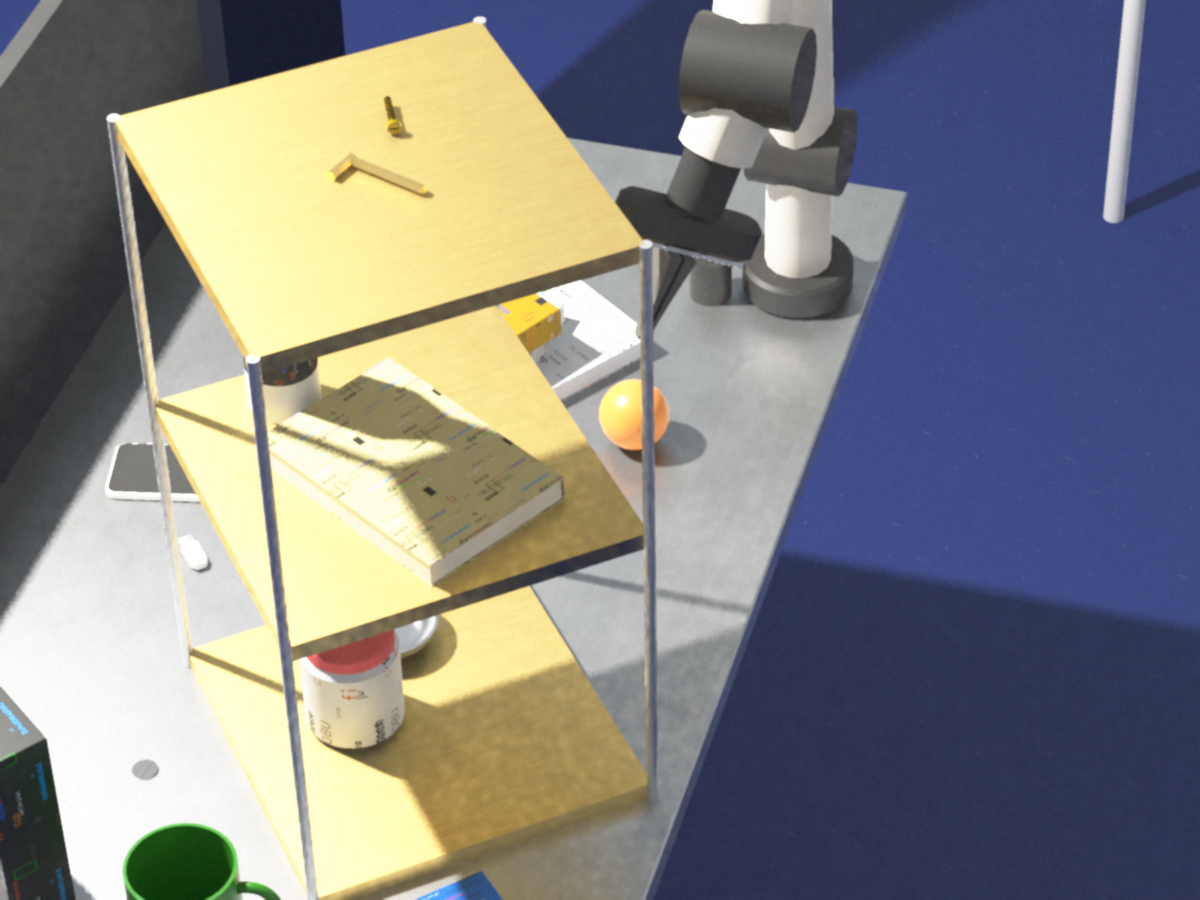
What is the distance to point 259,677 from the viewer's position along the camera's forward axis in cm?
301.1

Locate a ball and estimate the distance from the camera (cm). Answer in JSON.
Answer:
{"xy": [627, 414], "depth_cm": 320.5}

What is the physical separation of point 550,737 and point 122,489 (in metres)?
0.52

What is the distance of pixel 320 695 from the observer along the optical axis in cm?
290.6

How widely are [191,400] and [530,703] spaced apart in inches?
15.76

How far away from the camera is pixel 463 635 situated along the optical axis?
3.04m

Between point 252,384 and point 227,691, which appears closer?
point 252,384

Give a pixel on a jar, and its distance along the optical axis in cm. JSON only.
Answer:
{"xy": [355, 691], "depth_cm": 289.3}

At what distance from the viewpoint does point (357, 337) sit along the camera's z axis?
2468 millimetres

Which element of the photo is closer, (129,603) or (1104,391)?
(129,603)

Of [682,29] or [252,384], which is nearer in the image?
[252,384]

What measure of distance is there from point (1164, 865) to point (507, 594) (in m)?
1.20

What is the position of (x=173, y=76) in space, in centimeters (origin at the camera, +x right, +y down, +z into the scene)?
(-44.6, -39.0, 362.9)

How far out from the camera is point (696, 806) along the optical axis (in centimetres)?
404.8

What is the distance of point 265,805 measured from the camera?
9.511 ft

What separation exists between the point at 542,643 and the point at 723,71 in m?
0.58

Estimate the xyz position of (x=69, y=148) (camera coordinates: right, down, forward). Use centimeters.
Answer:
(-51.8, -29.4, 339.1)

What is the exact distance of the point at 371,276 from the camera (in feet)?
8.22

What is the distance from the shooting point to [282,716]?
2.98 metres
